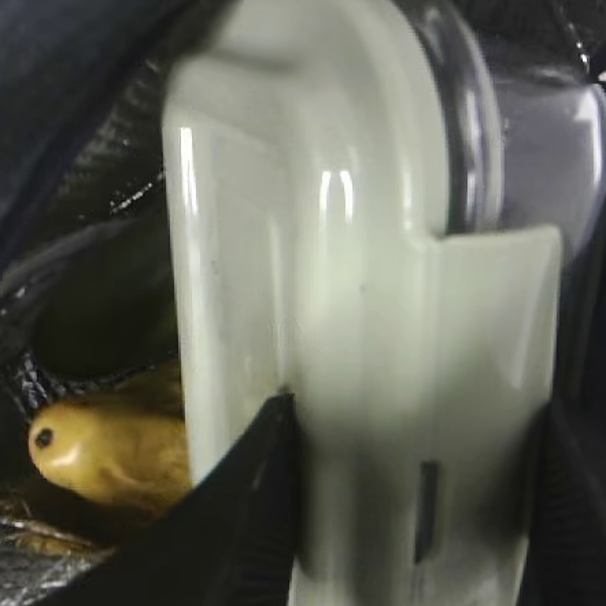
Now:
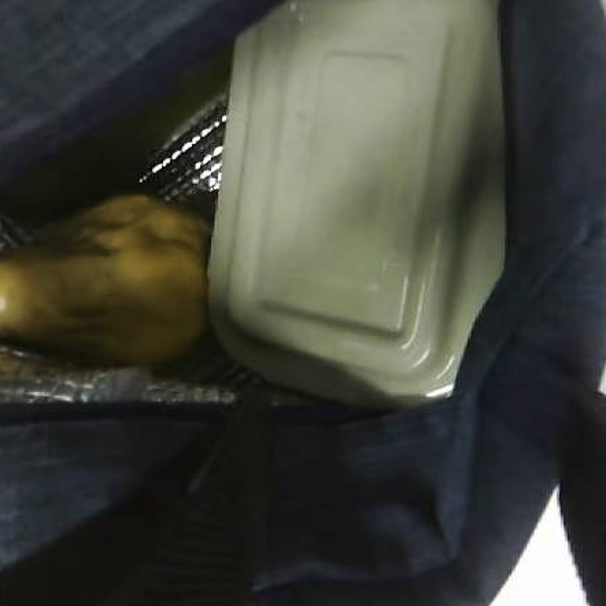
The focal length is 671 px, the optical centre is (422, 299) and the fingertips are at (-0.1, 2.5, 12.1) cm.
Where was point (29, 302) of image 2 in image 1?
[98, 460]
